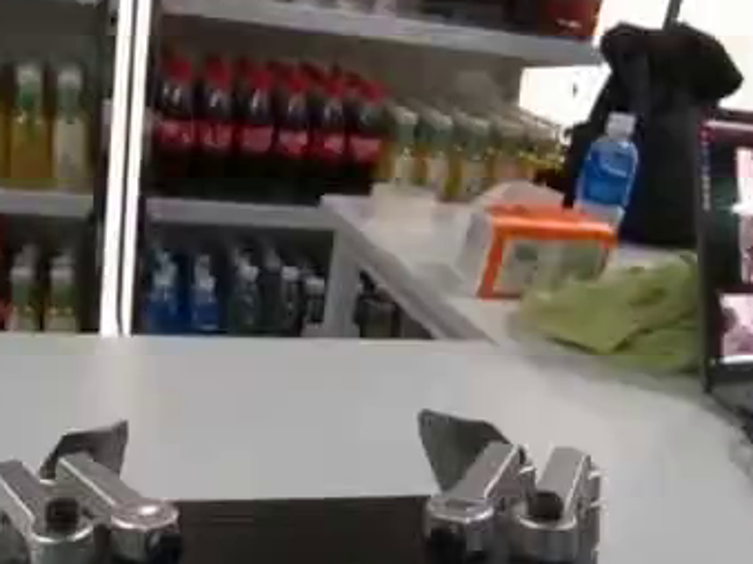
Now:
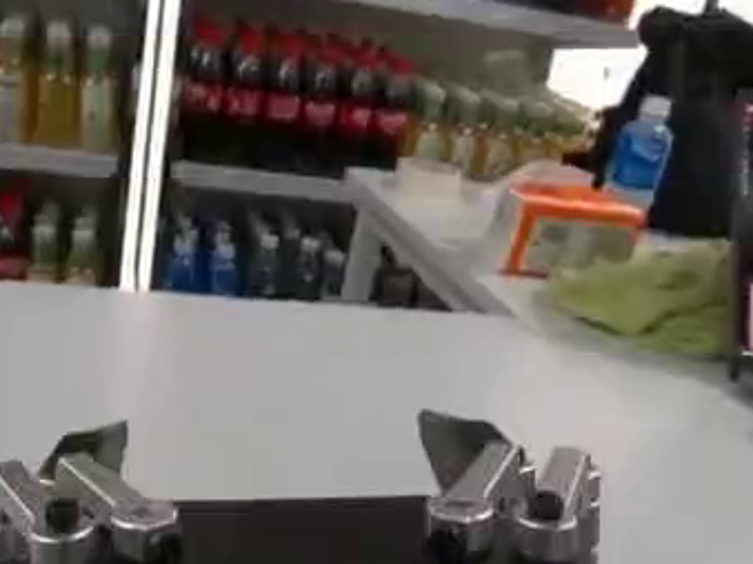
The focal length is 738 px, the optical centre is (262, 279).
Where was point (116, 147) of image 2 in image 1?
[91, 186]
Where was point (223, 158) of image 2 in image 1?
[199, 192]
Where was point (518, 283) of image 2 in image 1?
[492, 305]
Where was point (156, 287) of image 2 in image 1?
[136, 327]
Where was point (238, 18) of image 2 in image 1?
[207, 53]
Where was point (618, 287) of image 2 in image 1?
[591, 305]
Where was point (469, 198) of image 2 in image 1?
[443, 220]
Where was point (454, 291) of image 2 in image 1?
[432, 318]
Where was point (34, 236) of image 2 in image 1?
[12, 279]
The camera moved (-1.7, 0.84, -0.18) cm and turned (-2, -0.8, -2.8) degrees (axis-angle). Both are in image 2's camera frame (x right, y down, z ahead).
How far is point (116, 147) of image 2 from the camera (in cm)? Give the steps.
Match in image 1: (91, 186)
Lens distortion: small
Without the rotation = (91, 186) rotated by (2, 0.8, 2.8) degrees = (106, 152)
Parallax in x = 106 - 116 = -10 px
Pixels from centre = 106 - 262 = -156 px
Depth = (focal length * move right - pixels from centre * move ahead) / parallax = (738 * (-1.7) - (-156) * (-0.18)) / (-10) = (-1254.6 - 28.08) / (-10) = -1282.68 / (-10) = 128.3 cm
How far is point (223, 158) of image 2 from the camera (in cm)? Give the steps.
Match in image 1: (199, 192)
Lens distortion: small
Without the rotation = (199, 192) rotated by (2, 0.8, 2.8) degrees = (214, 163)
Parallax in x = 214 - 223 = -9 px, too small to triangulate
Estimated depth: about 134.3 cm
